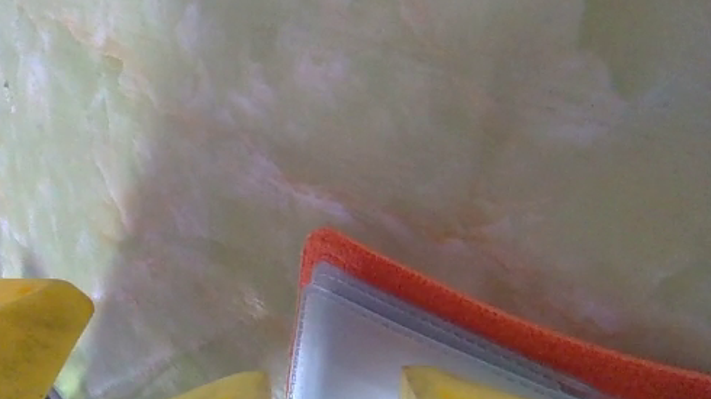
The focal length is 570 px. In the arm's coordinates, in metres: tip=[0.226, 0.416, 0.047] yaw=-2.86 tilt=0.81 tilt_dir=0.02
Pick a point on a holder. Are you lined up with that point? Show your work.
Holder: at (553, 341)
Where the gripper would land if lowered straight down: (414, 344)
Gap right in the image ≈ 0.023 m
Gap up in the image ≈ 0.007 m
Image right, in the arm's axes = (cos(yaw), sin(yaw)) = (cos(-2.86), sin(-2.86)) = (-0.961, -0.278)
Image up, in the arm's axes = (-sin(yaw), cos(yaw)) = (0.278, -0.961)
Move = gap right · image right + gap up · image up = 0.023 · (-0.961, -0.278) + 0.007 · (0.278, -0.961) = (-0.020, -0.013) m
Goal = tip + move = (0.226, 0.416) + (-0.020, -0.013) = (0.206, 0.403) m
Length of the move = √((-0.020)² + (-0.013)²) = 0.024 m
Lined up (within 0.02 m)? 0.024 ≥ 0.02, so no
